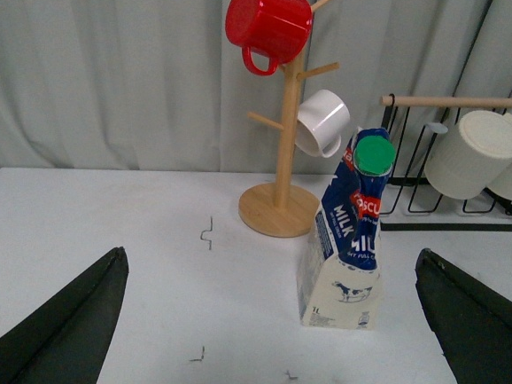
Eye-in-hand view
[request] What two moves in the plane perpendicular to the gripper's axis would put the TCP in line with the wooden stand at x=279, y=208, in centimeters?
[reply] 6.0 to the right / 23.4 down
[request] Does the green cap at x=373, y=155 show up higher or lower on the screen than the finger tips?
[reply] higher
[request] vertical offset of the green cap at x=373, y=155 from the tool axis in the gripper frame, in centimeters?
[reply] 5.4 down
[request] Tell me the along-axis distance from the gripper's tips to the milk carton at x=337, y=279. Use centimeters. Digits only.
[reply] 15.0
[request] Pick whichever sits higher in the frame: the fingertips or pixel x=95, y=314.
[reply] the fingertips
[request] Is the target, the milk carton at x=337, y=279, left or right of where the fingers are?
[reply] right
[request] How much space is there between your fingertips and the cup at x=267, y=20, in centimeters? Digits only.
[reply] 30.5
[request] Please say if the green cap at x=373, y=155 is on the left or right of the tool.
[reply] right
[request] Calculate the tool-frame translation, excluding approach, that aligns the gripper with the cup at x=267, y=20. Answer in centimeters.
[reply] 2.5 to the right / 2.9 up
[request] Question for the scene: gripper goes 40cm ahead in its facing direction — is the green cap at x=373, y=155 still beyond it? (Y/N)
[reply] N
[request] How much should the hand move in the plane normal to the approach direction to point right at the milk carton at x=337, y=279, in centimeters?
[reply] 8.5 to the right / 16.8 down
